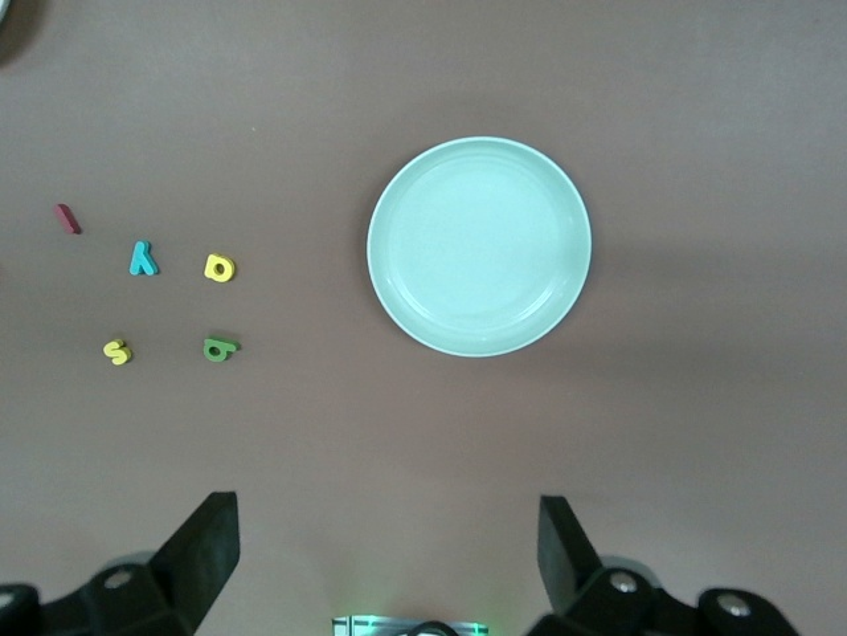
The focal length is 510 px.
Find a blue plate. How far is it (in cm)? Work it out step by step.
Position in the image: (481, 232)
Opposite edges: (368, 247), (590, 247)
Size in pixels = 590 − 368 = 222 px
Actual size ≈ 19.8 cm
Distance from the camera = focal length × actual size / size in pixels = 510 × 19.8 / 222 = 45.5 cm
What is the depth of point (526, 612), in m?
0.637
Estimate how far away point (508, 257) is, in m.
0.478
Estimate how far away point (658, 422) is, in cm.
53.7
